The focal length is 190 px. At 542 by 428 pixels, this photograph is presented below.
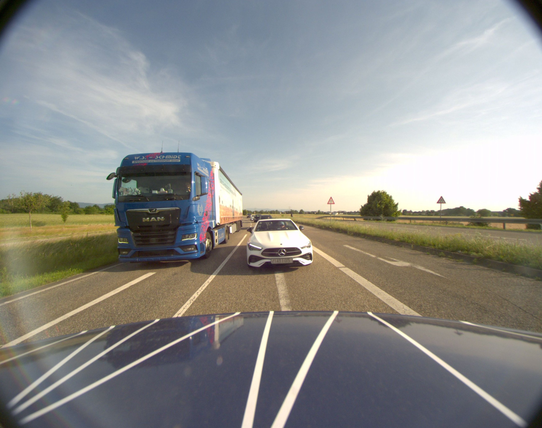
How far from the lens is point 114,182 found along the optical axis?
566cm

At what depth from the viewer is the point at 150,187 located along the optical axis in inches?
295

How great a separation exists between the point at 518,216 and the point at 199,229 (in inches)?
1132

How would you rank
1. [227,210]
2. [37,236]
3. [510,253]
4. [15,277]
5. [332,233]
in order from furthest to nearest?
[37,236], [332,233], [227,210], [15,277], [510,253]

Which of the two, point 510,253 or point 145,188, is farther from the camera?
point 145,188

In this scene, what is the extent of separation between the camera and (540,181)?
18186mm

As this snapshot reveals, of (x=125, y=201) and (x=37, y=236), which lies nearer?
(x=125, y=201)

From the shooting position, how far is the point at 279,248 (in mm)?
4973

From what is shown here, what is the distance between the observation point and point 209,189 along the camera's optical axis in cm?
776

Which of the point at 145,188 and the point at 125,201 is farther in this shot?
the point at 145,188

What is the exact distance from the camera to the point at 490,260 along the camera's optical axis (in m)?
5.08

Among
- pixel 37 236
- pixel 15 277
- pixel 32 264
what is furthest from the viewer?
pixel 37 236

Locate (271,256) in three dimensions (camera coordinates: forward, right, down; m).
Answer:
(4.91, -0.01, 1.04)

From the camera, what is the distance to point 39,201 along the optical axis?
791 inches

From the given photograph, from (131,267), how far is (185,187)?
3.46m

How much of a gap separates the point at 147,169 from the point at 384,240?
413 inches

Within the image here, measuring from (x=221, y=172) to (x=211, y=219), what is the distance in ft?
9.87

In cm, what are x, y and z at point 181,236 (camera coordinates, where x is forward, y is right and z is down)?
(557, -264, 59)

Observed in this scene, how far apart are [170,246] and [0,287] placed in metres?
4.70

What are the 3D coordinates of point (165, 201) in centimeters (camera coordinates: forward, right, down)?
(554, -309, -42)

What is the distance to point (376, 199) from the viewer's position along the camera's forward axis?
32.0 meters

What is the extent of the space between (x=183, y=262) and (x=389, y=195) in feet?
117

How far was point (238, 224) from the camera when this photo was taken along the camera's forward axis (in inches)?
702
